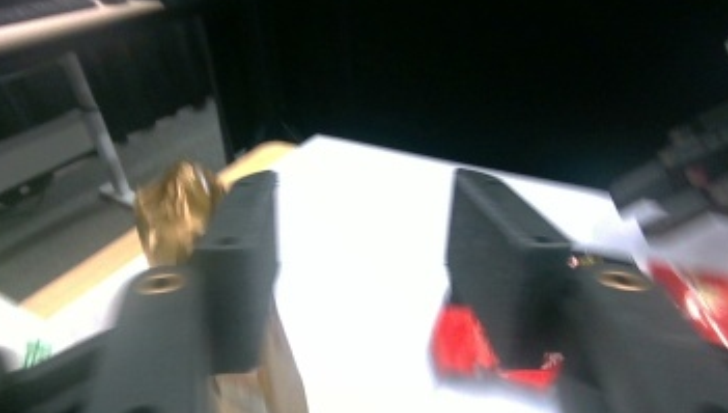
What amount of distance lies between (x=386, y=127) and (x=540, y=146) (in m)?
0.436

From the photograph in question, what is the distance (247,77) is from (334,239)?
1151 millimetres

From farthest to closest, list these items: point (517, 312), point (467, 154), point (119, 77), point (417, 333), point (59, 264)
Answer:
1. point (119, 77)
2. point (59, 264)
3. point (467, 154)
4. point (417, 333)
5. point (517, 312)

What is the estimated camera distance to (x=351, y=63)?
1306 millimetres

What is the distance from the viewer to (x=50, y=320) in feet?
1.217

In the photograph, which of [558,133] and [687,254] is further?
[558,133]

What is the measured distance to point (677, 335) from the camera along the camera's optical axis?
6.3 centimetres

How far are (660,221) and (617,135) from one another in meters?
0.752

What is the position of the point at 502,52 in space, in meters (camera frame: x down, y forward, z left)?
(-0.347, 1.050, -0.312)

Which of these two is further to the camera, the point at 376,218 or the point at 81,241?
the point at 81,241

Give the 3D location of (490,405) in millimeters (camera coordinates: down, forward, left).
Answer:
(126, 285, -79)

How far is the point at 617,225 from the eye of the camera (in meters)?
0.432

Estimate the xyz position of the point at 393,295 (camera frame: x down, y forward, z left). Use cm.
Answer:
(7.3, 36.8, -2.3)

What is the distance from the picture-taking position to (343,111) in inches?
55.21

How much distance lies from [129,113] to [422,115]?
1645mm

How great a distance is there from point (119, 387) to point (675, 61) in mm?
1058

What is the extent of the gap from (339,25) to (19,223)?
1449mm

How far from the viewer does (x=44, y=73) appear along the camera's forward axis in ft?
5.753

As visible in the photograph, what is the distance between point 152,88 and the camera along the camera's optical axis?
2263 millimetres

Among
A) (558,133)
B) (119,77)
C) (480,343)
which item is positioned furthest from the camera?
(119,77)

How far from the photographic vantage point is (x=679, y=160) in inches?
13.75

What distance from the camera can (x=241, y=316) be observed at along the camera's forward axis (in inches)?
3.14

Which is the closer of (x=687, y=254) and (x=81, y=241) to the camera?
(x=687, y=254)
